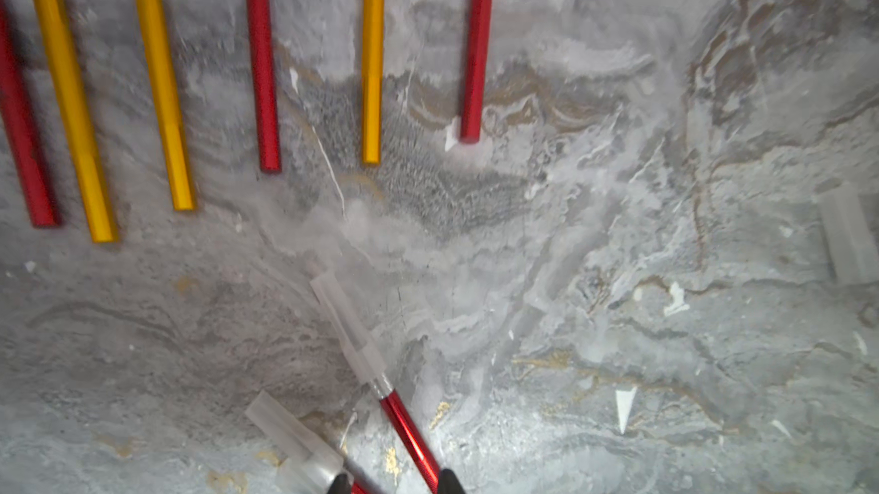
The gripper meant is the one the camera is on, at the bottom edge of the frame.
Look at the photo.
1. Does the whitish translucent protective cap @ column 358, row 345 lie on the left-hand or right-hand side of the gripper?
left
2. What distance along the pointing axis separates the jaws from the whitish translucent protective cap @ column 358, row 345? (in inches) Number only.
1.8
